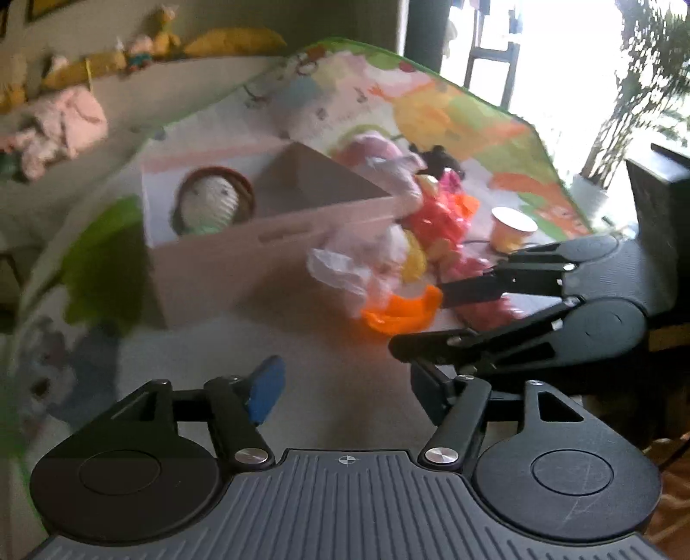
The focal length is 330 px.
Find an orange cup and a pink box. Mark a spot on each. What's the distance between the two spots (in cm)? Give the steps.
Orange cup: at (401, 310), depth ~ 20.8 cm
Pink box: at (268, 241), depth ~ 21.1 cm
Gap in the image plane ~ 9.9 cm
Depth gap = 21.1 - 20.8 = 0.3 cm
Distance = sqrt(gap in the image plane**2 + depth gap**2) = sqrt(9.9**2 + 0.3**2) = 9.9 cm
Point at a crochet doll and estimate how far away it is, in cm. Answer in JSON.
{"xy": [211, 203], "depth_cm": 24.2}
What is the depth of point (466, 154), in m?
0.608
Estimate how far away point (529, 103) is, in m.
2.160
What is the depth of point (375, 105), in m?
0.645
